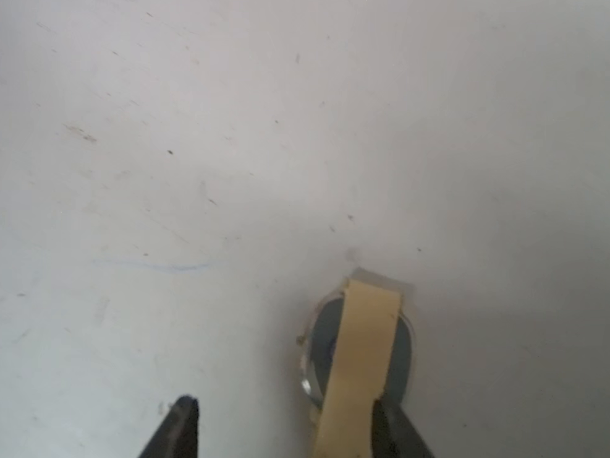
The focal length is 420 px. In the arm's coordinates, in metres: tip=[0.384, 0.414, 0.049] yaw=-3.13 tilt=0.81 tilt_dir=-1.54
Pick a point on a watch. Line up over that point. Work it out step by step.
Watch: pixel (356, 359)
Spot straight below the gripper: (289, 399)
Error right in the image ≈ 0.019 m
Error up in the image ≈ 0.011 m
Image right, in the arm's axes = (cos(yaw), sin(yaw)) = (cos(-3.13), sin(-3.13)) = (-1.000, -0.012)
Image up, in the arm's axes = (-sin(yaw), cos(yaw)) = (0.012, -1.000)
Move = error right * image right + error up * image up = 0.019 * (-1.000, -0.012) + 0.011 * (0.012, -1.000) = (-0.019, -0.011) m
New position = tip + move = (0.384, 0.414) + (-0.019, -0.011) = (0.365, 0.403) m
Length of the move = sqrt((-0.019)^2 + (-0.011)^2) = 0.022 m
Lined up already (within 0.02 m)? 0.022 >= 0.02, so no
